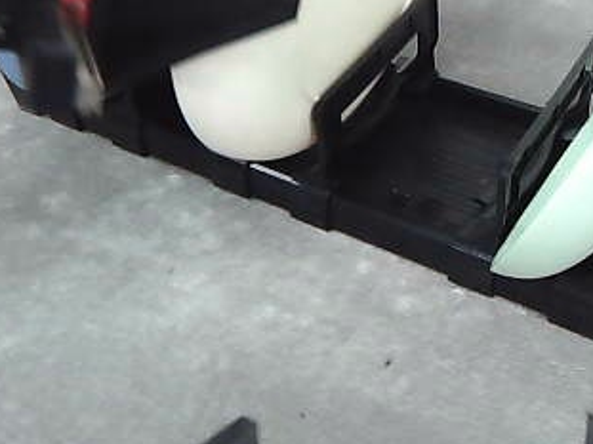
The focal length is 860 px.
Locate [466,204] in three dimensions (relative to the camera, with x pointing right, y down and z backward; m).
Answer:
(0.085, -0.009, -0.426)

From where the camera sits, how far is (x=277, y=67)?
1.153 feet

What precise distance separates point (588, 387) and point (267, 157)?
17.3 cm

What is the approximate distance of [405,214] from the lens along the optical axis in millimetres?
428

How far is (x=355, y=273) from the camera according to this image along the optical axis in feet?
1.360

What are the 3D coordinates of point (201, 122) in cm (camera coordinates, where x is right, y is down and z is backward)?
(-3.9, -4.1, -37.1)

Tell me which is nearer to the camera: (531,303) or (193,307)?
(531,303)

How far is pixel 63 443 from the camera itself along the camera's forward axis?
0.380 metres

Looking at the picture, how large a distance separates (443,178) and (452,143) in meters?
0.027

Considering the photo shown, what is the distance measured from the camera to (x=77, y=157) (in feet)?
1.672

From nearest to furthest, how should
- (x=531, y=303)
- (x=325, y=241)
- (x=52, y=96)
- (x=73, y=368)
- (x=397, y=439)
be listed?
1. (x=52, y=96)
2. (x=397, y=439)
3. (x=531, y=303)
4. (x=73, y=368)
5. (x=325, y=241)

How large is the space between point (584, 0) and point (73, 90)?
1.188ft

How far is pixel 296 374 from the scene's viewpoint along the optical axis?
0.382m

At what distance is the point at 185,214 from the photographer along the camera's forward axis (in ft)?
1.518

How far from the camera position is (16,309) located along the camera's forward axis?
0.436 m

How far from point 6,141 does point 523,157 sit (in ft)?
1.040

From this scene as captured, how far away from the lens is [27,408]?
1.297 feet

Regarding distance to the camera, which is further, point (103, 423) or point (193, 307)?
point (193, 307)

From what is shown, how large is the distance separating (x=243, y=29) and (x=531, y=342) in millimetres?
180

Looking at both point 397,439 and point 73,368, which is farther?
point 73,368

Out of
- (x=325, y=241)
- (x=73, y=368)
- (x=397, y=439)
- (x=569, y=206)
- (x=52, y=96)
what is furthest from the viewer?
(x=325, y=241)

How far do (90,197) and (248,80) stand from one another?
166 millimetres

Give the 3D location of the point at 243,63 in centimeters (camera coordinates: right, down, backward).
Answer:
(-2.0, -6.2, -34.5)
